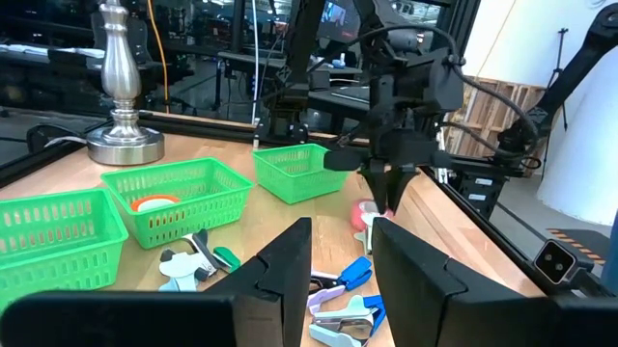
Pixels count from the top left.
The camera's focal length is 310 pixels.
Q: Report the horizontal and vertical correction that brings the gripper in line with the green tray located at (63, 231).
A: 11.1 inches to the left; 4.6 inches down
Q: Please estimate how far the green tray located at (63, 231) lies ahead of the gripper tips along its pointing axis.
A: 7.8 inches
